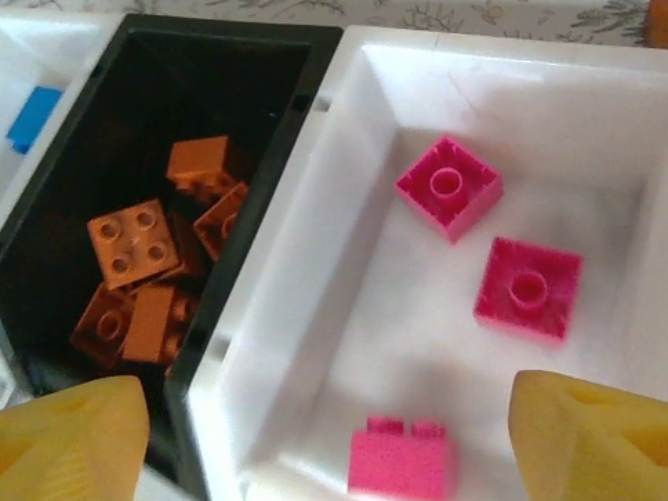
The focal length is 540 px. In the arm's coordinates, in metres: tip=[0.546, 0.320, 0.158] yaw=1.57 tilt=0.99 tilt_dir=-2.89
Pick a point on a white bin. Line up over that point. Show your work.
White bin: pixel (621, 141)
Spot straight below the gripper: (436, 442)
Error right in the image ≈ 0.077 m
Error up in the image ≈ 0.090 m
Image right, in the arm's axes = (cos(yaw), sin(yaw)) = (cos(1.57), sin(1.57)) = (0.001, 1.000)
Image up, in the arm's axes = (-sin(yaw), cos(yaw)) = (-1.000, 0.001)
Move = error right × image right + error up × image up = 0.077 × (0.001, 1.000) + 0.090 × (-1.000, 0.001) = (-0.090, 0.077) m
Goal = tip + move = (0.546, 0.320) + (-0.090, 0.077) = (0.456, 0.397) m
Length of the move = √((-0.090)² + 0.077²) = 0.118 m
Already lined up (within 0.02 m)? 0.118 ≥ 0.02, so no
